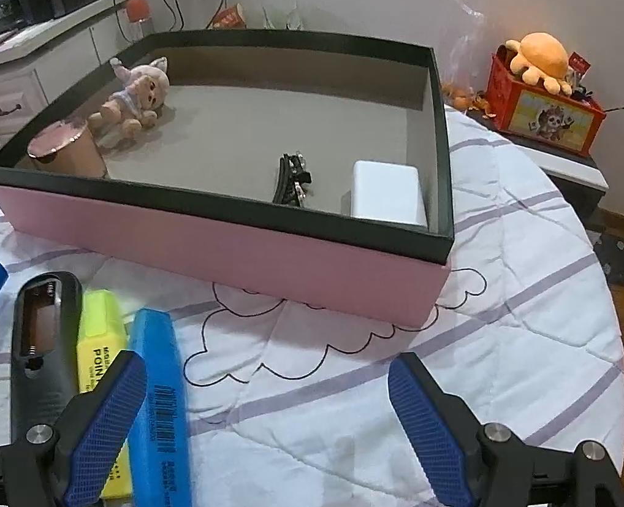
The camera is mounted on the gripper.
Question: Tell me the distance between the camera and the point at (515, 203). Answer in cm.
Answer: 23.4

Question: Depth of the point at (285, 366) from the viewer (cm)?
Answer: 16.0

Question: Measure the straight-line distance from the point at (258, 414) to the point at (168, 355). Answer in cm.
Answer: 4.6

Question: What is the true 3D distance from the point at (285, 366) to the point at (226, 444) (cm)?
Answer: 4.3

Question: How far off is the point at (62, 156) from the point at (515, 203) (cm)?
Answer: 29.5

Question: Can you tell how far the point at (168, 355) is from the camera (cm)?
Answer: 15.0

